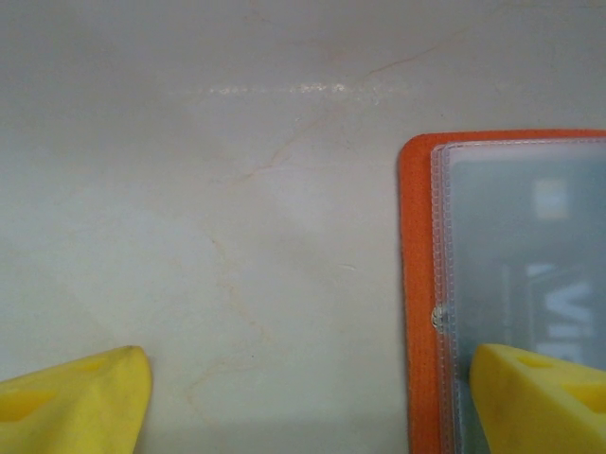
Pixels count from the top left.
The spot at pixel (270, 28) appears at a camera distance of 0.110 metres.
Relative to the camera, the spot at pixel (205, 346) sits at a depth of 0.098 metres.
The spot at pixel (363, 126) has a depth from the camera of 0.108 metres.
The spot at pixel (566, 340) has a depth from the camera of 0.100 metres.
The camera's distance to the spot at pixel (133, 60) comes out to 0.106 metres.
From where the picture was taken, the spot at pixel (552, 70) is about 0.115 metres away.
